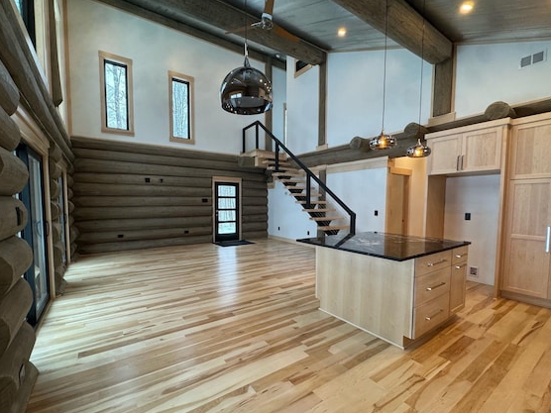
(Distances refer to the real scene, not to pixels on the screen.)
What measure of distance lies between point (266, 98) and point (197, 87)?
20.7ft

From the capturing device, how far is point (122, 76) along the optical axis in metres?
6.93

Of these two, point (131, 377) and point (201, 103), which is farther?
point (201, 103)

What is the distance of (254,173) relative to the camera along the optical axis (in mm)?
9233

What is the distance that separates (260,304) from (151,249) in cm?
483

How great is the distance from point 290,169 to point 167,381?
668 centimetres

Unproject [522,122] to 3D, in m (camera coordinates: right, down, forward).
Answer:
(3.24, -1.09, 3.70)

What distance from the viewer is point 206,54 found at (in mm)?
8042

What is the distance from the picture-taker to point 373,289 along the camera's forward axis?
9.05 ft

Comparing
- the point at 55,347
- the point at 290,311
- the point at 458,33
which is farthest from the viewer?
the point at 458,33

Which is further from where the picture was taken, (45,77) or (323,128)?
(323,128)

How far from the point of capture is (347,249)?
2869 millimetres

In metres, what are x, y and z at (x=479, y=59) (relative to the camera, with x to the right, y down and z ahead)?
(3.19, -2.28, 4.46)

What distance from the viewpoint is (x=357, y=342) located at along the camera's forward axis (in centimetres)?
259

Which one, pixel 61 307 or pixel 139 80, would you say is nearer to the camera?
pixel 61 307

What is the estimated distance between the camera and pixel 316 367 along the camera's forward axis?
2.16m

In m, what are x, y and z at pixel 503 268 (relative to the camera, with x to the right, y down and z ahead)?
(3.20, 0.88, 3.86)

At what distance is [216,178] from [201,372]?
680 cm

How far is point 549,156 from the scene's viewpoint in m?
3.49

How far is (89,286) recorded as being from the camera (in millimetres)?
4073

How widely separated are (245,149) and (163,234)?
12.0 feet

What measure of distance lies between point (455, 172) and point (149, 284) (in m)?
5.04

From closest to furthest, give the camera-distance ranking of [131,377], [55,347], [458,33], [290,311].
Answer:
[131,377] → [55,347] → [290,311] → [458,33]
